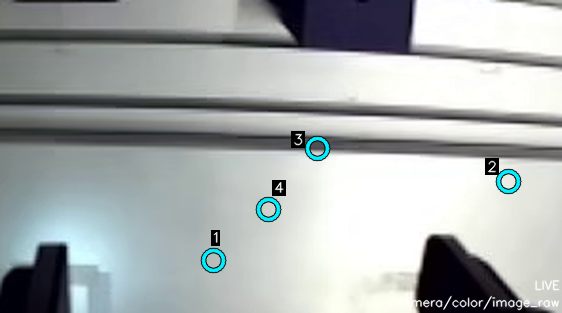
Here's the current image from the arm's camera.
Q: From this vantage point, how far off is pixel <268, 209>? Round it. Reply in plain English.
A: It's roughly 57 cm from the lens.
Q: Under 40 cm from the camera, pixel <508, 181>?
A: no
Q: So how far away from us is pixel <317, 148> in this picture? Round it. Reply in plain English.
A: Maybe 56 cm.
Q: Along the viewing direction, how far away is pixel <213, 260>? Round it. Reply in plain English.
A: It's roughly 58 cm from the lens.
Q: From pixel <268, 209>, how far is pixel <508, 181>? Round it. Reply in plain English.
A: My estimate is 21 cm.
